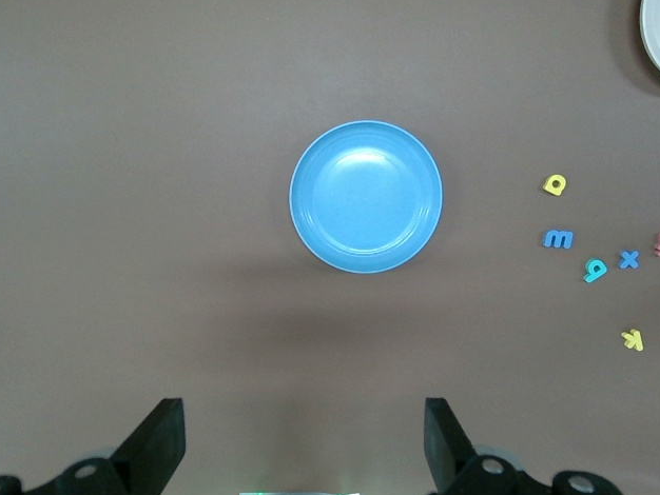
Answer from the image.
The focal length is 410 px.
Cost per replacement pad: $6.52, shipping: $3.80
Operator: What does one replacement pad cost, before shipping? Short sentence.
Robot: One replacement pad costs $6.52.
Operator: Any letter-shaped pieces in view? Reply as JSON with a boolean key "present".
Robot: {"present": true}
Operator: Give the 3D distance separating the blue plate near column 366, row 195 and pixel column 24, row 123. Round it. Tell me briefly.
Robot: Estimated: 46 cm.
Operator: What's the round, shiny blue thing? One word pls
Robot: Plate
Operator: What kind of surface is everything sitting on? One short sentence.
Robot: It's all on a plain, smooth grey-brown surface.
